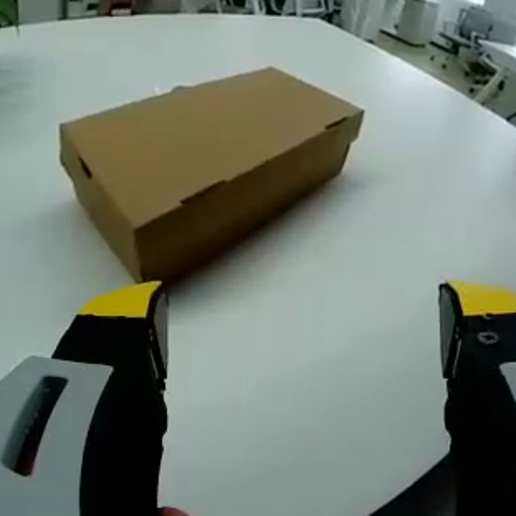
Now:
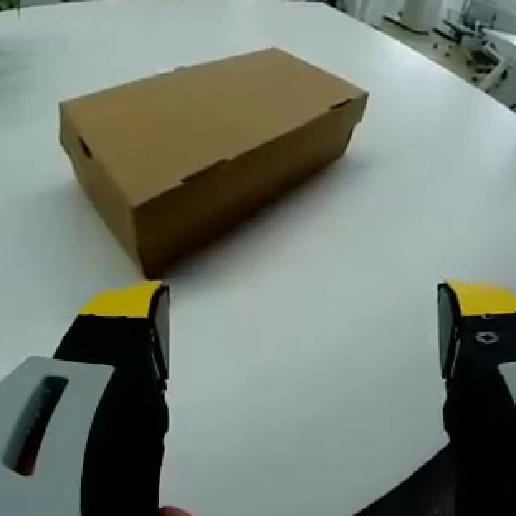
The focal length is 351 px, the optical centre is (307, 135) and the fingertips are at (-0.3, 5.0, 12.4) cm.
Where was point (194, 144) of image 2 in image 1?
[193, 165]
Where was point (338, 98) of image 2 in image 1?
[333, 117]
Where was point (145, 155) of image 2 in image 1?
[145, 176]
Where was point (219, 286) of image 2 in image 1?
[219, 305]
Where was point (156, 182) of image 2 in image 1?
[156, 204]
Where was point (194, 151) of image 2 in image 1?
[193, 172]
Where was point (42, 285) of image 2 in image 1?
[43, 301]
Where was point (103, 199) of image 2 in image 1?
[104, 220]
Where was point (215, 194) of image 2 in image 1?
[214, 215]
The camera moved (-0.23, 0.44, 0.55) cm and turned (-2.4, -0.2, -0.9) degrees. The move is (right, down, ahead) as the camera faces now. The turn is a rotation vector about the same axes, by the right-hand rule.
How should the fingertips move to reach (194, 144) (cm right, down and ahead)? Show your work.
Same point in image 1: (193, 165)
Lens distortion: small
Without the rotation = (193, 165) rotated by (2.4, 0.2, 0.9) degrees = (194, 148)
Shift in y = 148 - 144 = 4 px, too small to triangulate
Depth by eye ≈ 25.8 cm
Right of the camera ≈ -8.6 cm
Down from the camera ≈ 0.7 cm
From the fingertips = (right, down, depth) - fingertips = (-8.6, 0.7, 25.8) - (-0.3, 5.0, 12.4) = (-8.3, -4.3, 13.4) cm
Between the fingers? no
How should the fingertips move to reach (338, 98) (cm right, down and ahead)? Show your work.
Same point in image 1: (333, 117)
Lens distortion: small
Without the rotation = (333, 117) rotated by (2.4, 0.2, 0.9) degrees = (335, 103)
Shift in y = 103 - 98 = 5 px, too small to triangulate
Depth by eye ≈ 37.5 cm
Right of the camera = (x - centre x) · depth / focal length = (338 - 307) · 37.5 / 351 = 3.3 cm
Down from the camera = (y - centre y) · depth / focal length = (98 - 135) · 37.5 / 351 = -4.0 cm
From the fingertips = (right, down, depth) - fingertips = (3.3, -4.0, 37.5) - (-0.3, 5.0, 12.4) = (3.6, -9.0, 25.1) cm
Between the fingers? no
